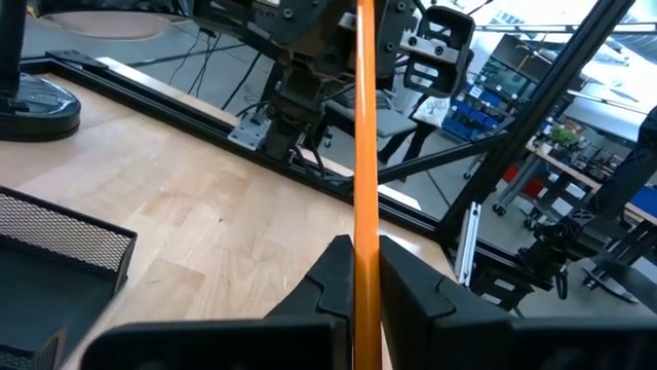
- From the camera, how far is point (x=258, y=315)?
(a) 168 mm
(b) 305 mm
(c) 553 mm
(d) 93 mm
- b
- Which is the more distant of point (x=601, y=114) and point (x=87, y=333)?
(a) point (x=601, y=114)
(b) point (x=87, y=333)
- a
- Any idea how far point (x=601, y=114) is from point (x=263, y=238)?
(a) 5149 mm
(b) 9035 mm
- a
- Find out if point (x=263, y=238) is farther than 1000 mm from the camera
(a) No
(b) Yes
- a
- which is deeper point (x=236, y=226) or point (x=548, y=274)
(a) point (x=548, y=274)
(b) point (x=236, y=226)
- a
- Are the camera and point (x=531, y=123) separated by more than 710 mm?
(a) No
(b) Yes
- a
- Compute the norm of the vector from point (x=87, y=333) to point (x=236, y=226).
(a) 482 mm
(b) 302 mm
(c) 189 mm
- c
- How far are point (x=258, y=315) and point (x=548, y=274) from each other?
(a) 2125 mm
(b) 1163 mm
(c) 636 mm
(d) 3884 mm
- c
